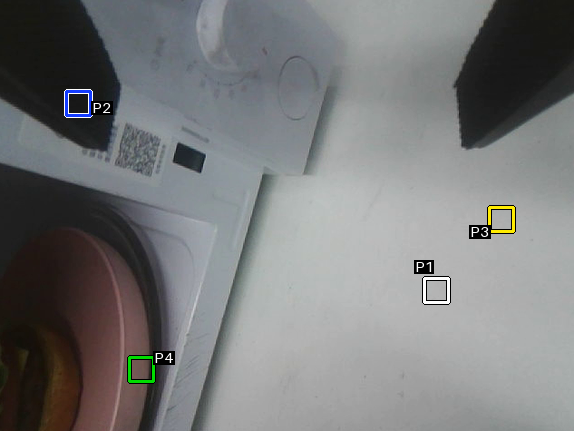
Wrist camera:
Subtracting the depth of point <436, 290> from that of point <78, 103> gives -127 millimeters.
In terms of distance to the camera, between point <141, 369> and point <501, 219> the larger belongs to point <141, 369>.
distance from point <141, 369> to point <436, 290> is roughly 161 millimeters
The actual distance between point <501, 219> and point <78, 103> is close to 172 millimeters.
